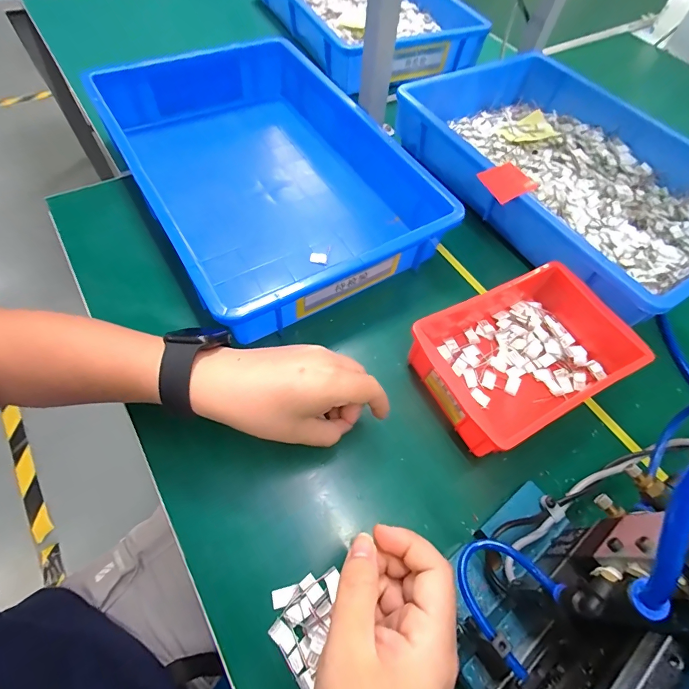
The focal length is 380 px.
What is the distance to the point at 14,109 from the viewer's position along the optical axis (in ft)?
4.48

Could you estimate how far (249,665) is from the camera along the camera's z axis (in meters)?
0.26

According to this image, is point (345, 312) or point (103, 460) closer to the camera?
point (345, 312)

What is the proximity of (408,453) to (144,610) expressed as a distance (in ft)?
1.19

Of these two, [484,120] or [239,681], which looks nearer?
[239,681]

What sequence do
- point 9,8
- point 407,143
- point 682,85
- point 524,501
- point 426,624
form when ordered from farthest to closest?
point 682,85 → point 9,8 → point 407,143 → point 524,501 → point 426,624

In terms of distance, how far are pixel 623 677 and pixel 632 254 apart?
44.9 cm

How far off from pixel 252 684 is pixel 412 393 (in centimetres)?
25.8

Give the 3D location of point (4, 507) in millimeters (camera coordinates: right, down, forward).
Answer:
(-773, 371, 855)

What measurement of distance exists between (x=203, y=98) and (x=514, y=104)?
0.49 metres

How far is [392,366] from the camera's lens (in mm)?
396

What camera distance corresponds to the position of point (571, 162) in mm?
524

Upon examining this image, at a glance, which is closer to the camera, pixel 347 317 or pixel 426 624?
pixel 426 624

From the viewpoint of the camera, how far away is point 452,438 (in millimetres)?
363

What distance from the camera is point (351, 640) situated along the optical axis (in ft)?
0.66

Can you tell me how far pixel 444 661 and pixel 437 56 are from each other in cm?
76.8

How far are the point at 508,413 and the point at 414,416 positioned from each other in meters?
0.09

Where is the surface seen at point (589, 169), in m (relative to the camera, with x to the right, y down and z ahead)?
(0.339, -0.243, 0.521)

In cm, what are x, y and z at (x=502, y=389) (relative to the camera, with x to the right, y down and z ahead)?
(16.1, 4.6, 38.1)

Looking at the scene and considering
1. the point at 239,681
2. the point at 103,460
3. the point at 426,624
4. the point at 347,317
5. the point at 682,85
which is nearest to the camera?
the point at 426,624

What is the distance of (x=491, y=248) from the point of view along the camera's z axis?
26.07 inches

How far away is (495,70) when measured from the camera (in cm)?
55.8

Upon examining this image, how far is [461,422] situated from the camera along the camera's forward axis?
0.35 meters
